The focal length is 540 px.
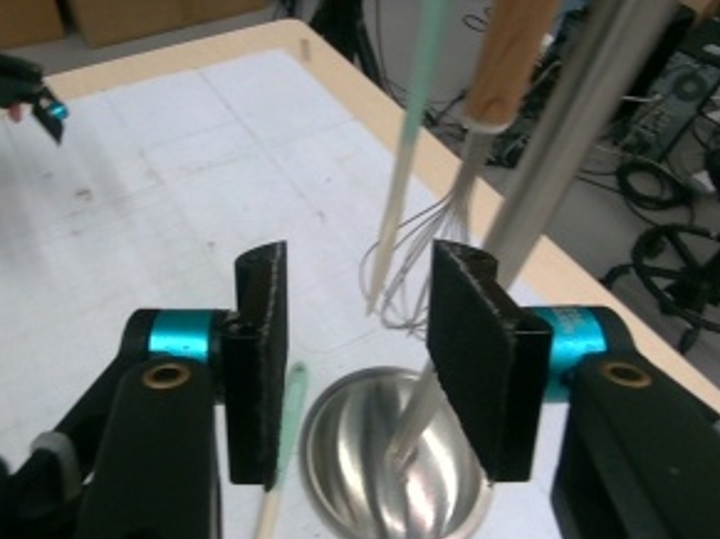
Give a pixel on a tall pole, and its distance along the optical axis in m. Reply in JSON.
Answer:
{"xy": [572, 119], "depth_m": 0.170}

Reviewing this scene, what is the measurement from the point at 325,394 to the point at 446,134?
1430 mm

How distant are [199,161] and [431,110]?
1.351 meters

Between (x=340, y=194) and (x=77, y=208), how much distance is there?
0.277 metres

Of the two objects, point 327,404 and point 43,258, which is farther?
point 43,258

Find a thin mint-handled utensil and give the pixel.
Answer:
(411, 119)

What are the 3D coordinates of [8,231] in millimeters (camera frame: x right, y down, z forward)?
(-349, -38, 499)

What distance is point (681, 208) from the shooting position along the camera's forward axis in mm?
1655

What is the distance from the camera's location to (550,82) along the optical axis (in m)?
1.718

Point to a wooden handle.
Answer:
(515, 33)

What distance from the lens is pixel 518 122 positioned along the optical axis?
178.0cm

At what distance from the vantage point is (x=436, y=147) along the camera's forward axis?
69.0 cm

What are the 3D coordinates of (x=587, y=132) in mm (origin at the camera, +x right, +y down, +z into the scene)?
(70, -42, 173)

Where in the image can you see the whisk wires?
[424,280]

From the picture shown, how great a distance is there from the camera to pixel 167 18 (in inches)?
75.26

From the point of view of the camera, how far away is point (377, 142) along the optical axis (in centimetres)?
65.5

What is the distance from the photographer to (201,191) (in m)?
0.566

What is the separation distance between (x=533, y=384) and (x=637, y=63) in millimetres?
120

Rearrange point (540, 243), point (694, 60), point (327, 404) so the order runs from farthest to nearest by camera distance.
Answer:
point (694, 60)
point (540, 243)
point (327, 404)

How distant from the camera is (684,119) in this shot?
1.633 metres

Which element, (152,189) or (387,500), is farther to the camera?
(152,189)
